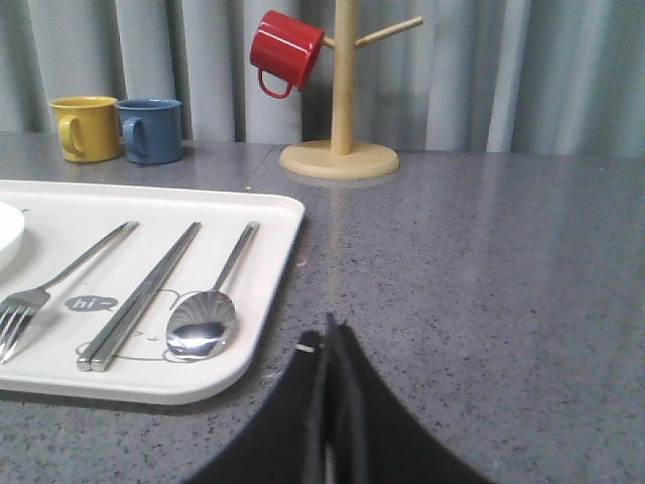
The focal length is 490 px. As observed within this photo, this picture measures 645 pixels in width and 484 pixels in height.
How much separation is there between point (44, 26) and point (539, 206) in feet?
2.190

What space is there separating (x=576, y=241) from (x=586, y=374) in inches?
7.28

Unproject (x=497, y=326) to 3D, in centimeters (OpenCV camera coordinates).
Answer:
(10.6, 5.7, 29.6)

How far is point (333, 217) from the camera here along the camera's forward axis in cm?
45.4

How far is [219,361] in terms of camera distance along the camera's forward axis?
261mm

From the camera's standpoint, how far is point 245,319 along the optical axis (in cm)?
29.6

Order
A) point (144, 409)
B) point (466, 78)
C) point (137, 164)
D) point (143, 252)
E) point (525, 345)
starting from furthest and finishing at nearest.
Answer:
1. point (466, 78)
2. point (137, 164)
3. point (143, 252)
4. point (525, 345)
5. point (144, 409)

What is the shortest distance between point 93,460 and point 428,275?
233 millimetres

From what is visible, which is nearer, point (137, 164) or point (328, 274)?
point (328, 274)

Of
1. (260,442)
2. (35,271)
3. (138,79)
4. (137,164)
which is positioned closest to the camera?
(260,442)

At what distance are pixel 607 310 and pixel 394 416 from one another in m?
0.292

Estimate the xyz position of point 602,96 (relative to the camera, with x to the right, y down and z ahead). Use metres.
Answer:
(0.368, -0.175, 0.653)

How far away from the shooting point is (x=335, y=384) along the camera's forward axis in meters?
0.089

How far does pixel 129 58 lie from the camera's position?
685mm

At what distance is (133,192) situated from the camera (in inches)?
18.76

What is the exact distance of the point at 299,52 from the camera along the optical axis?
0.548 meters

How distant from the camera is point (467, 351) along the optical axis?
0.273 metres

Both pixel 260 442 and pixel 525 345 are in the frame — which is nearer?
pixel 260 442

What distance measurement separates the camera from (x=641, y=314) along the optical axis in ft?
1.016

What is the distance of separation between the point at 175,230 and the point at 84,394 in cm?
20.2

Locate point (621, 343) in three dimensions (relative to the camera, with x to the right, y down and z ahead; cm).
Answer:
(17.0, 6.3, 28.1)

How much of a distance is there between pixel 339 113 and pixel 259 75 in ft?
0.344

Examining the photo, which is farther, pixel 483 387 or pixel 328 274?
pixel 328 274
